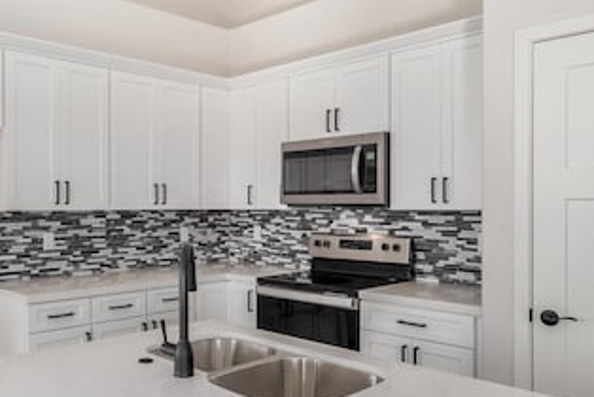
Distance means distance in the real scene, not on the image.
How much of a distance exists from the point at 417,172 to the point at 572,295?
117 cm

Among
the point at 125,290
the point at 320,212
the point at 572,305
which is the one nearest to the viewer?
the point at 572,305

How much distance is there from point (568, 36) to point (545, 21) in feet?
0.39

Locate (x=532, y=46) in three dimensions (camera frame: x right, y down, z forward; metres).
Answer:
(0.99, -0.66, 2.77)

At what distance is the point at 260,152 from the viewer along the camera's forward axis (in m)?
4.41

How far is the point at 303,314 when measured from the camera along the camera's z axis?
11.9ft

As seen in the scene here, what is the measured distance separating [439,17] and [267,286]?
2002 mm

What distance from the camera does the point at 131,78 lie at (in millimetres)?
3888

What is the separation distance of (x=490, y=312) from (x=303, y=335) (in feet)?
3.83

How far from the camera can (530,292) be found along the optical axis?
9.15 ft

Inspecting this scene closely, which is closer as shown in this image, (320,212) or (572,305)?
(572,305)

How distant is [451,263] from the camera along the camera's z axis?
3.79m

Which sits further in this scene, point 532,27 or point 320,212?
point 320,212

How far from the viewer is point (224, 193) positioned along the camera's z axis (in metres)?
4.53

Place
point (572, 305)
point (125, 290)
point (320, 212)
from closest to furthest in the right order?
point (572, 305) < point (125, 290) < point (320, 212)

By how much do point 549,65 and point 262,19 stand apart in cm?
270

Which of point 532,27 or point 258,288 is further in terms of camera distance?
point 258,288

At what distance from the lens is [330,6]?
4425mm

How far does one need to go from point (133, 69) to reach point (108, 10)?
619 mm

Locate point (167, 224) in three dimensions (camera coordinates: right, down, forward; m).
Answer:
(-1.03, 0.20, 4.52)

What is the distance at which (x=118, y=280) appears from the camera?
3660 millimetres

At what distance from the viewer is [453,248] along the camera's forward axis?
3.78 meters

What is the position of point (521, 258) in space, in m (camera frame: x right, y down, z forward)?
(0.96, 0.27, 2.80)
